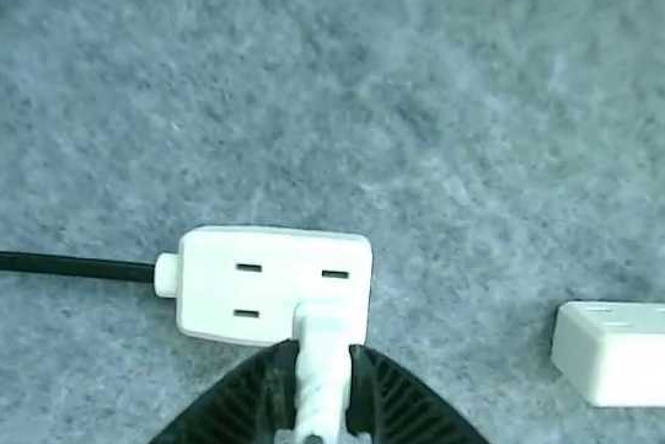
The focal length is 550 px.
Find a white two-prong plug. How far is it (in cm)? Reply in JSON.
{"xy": [323, 383], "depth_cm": 11.6}
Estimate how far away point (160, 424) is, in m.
0.166
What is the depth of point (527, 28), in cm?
15.8
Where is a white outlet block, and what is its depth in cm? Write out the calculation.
Pixel: (272, 285)
Edge pixels: (154, 286), (370, 286)
Span in the image = 370 - 154 = 216 px
Actual span: about 5.7 cm
Depth = focal length * actual span / span in the image = 550 * 5.7 / 216 = 14.5 cm
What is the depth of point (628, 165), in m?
0.166
